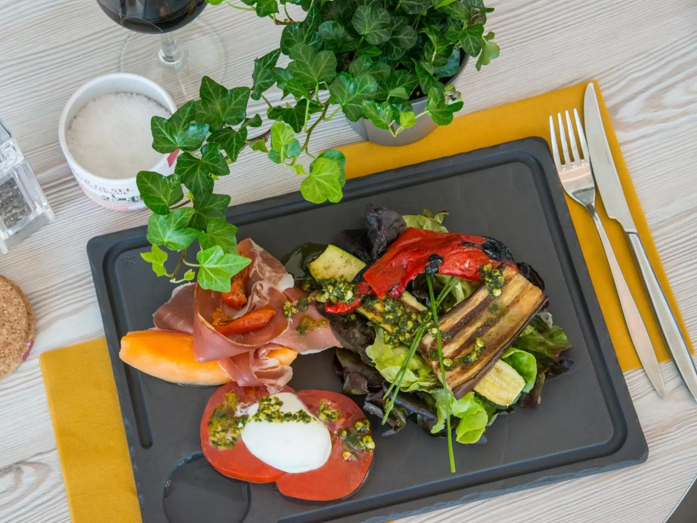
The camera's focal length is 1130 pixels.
Input: I want to know how far the roasted red pepper seen at (432,259) is from the cantaloupe melon slice seen at (177,358).
Output: About 178mm.
Input: What distance is the roasted red pepper seen at (432,259) from the camera at?
Output: About 710mm.
Input: What's the z-distance of the stainless steel fork from the camera?
Output: About 785mm.
Input: How far apart are the stainless steel fork seen at (586,197) and the slice of prosciutto seen at (255,342) in real space, point to point?
Output: About 253mm.
Input: How far is the cantaloupe melon slice seen at (177,358) from me, looking through this camera?
Output: About 738mm.
Input: Estimate depth: the slice of prosciutto seen at (255,342).
Output: About 728mm.
Input: Check whether the distance from the camera to point (127,157) is below 1000mm. (yes/no)
Output: Yes.
